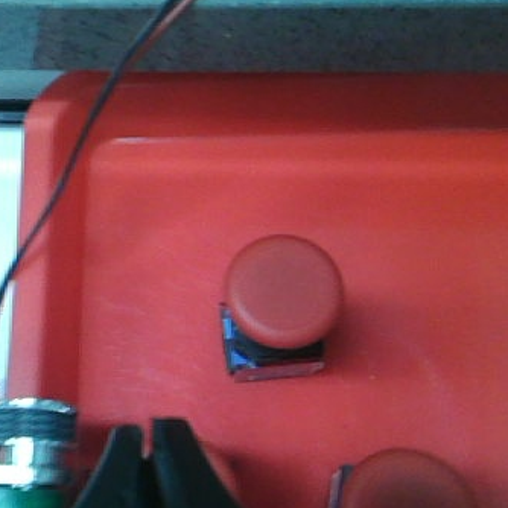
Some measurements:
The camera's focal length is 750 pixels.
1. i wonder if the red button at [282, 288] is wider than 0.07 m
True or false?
False
